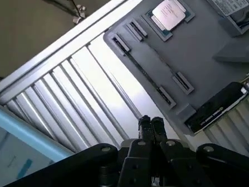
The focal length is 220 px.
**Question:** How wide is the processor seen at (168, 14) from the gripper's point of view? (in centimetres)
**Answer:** I'd estimate 5 centimetres.

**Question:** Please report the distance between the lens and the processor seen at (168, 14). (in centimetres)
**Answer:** Somewhere near 34 centimetres.

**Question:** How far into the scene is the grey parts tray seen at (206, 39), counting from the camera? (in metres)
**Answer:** About 0.35 metres from the camera.

